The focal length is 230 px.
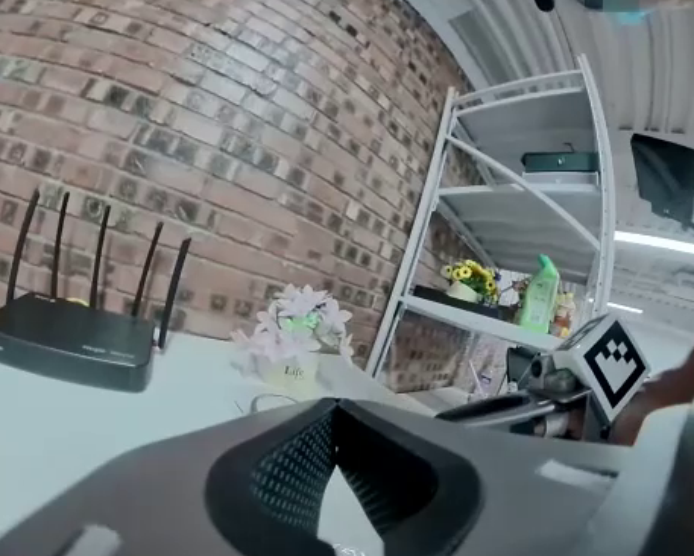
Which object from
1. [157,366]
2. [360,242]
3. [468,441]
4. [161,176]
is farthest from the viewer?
[360,242]

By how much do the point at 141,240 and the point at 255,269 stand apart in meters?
0.267

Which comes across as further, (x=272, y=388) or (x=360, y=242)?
(x=360, y=242)

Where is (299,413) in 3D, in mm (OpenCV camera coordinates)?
(-20, 61, 91)

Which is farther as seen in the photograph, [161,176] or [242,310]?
[242,310]

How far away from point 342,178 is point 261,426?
26.30 inches

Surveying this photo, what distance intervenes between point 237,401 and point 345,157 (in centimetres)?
66.9

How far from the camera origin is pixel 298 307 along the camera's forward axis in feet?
1.312

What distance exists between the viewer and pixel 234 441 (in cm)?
6.2

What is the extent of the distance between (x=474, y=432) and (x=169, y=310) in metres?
0.429

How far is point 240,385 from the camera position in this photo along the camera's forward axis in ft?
1.160

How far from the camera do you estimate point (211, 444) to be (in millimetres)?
57

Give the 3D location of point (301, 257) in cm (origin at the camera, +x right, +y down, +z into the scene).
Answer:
(-12.3, -5.6, 60.6)

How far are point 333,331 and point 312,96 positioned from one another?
627 millimetres

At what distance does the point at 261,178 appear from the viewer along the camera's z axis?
50.6 cm

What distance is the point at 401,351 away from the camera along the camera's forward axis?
37.57 inches

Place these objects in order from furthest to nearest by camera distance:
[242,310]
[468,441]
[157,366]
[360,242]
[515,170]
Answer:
1. [515,170]
2. [360,242]
3. [242,310]
4. [157,366]
5. [468,441]

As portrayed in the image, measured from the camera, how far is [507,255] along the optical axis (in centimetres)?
112.8

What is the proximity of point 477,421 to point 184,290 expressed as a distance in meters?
0.559

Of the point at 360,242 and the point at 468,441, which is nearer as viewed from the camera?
the point at 468,441

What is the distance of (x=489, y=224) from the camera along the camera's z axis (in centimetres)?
90.2

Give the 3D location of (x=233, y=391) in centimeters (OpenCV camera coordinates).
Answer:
(-18.7, 18.8, 32.6)

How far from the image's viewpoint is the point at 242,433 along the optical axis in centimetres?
6.8
